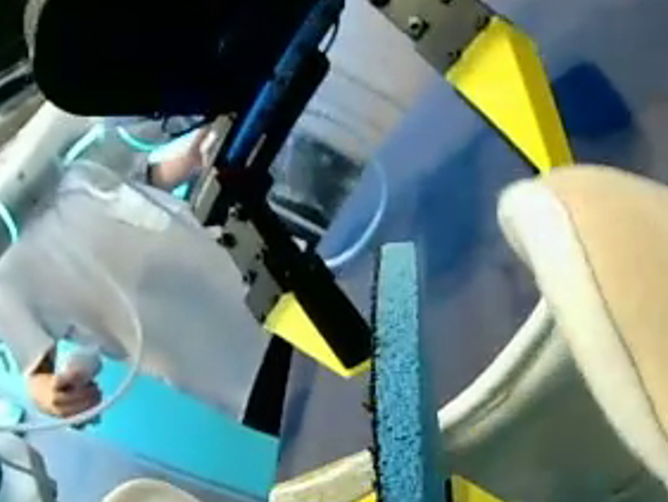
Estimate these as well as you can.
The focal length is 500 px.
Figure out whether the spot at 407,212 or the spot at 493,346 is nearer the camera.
spot at 493,346
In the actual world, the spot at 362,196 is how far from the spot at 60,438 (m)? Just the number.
2.148
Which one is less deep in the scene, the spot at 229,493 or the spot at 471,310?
spot at 471,310
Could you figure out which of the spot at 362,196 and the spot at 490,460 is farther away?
spot at 362,196
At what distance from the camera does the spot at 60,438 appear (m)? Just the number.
2.091
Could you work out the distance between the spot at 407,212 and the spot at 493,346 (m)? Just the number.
0.289
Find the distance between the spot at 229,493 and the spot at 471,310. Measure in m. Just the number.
2.425
